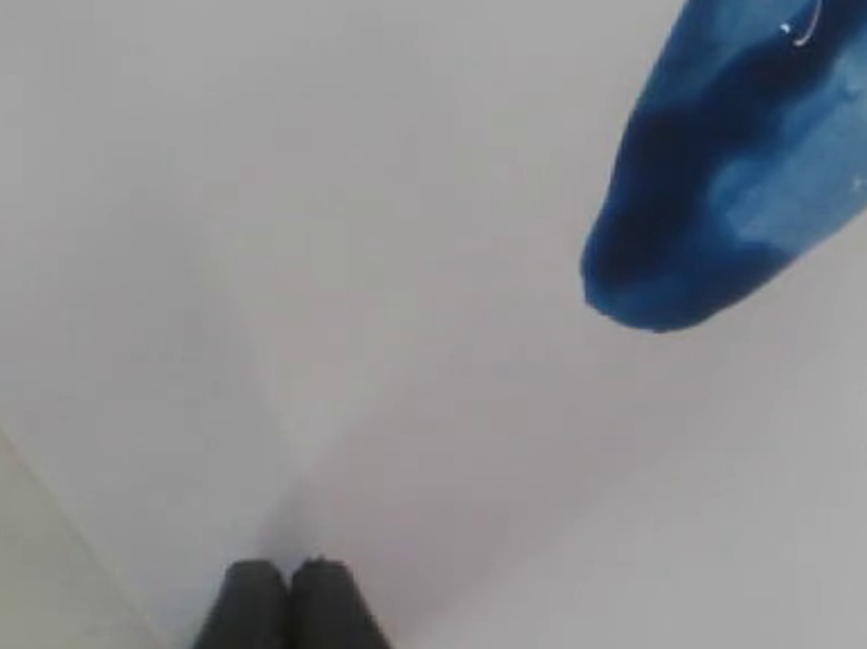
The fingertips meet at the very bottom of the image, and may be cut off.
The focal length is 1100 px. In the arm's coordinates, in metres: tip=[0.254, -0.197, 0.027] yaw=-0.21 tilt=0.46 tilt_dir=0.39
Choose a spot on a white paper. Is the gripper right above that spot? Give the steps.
White paper: pixel (217, 149)
Going straight down, the gripper lands at: (255, 616)
Error right in the image ≈ -0.004 m
Error up in the image ≈ 0.053 m
Image right, in the arm's axes = (cos(yaw), sin(yaw)) = (cos(-0.21), sin(-0.21)) = (0.978, -0.208)
Image up, in the arm's axes = (-sin(yaw), cos(yaw)) = (0.208, 0.978)
Move = error right × image right + error up × image up = -0.004 × (0.978, -0.208) + 0.053 × (0.208, 0.978) = (0.007, 0.053) m
New position = tip + move = (0.254, -0.197) + (0.007, 0.053) = (0.261, -0.144) m
Distance to move = √(0.007² + 0.053²) = 0.053 m
Lined up (within 0.02 m)? 0.053 ≥ 0.02, so no
